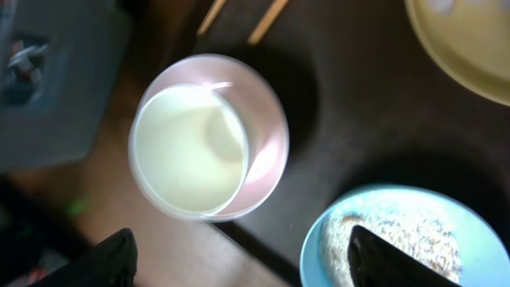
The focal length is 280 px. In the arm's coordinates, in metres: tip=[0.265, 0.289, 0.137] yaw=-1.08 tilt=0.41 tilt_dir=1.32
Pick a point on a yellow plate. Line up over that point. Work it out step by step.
Yellow plate: pixel (463, 35)
Where the gripper would land: (290, 166)
Offset right in the image ~ 0.110 m
Offset up in the image ~ 0.096 m
Image right, in the arm's axes = (cos(yaw), sin(yaw)) = (cos(-1.08), sin(-1.08)) = (0.471, -0.882)
Image up, in the arm's axes = (-sin(yaw), cos(yaw)) = (0.882, 0.471)
Move = offset right * image right + offset up * image up = 0.110 * (0.471, -0.882) + 0.096 * (0.882, 0.471) = (0.136, -0.052) m
Target = tip + move = (0.265, 0.289) + (0.136, -0.052) = (0.401, 0.237) m
Length of the move = sqrt(0.136**2 + (-0.052)**2) = 0.146 m
Already lined up (within 0.02 m)? 0.146 >= 0.02, so no
